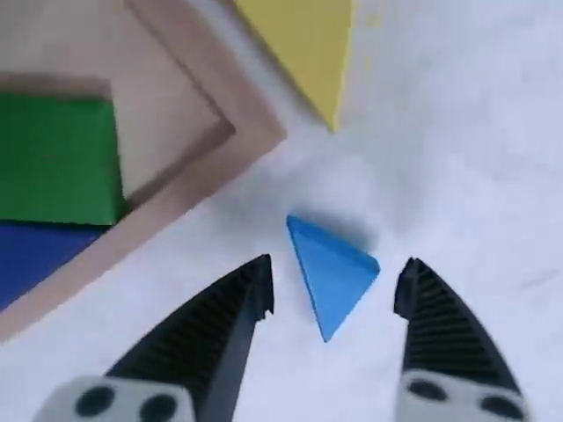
Checking pixel [213, 396] against the small light blue triangle at [332, 269], the farther from the camera turns out to be the small light blue triangle at [332, 269].
Given pixel [196, 363] and pixel [73, 326], the farther one from the lens is pixel [73, 326].
Checking pixel [51, 311] against pixel [431, 34], the one with less depth is pixel [431, 34].
The distance between the camera and pixel [131, 275] comes out to 134 millimeters.
The distance separating pixel [431, 34] and the small light blue triangle at [332, 269] is roughly 74 millimeters.
Pixel [331, 213] appears at a camera distance of 128 millimeters.
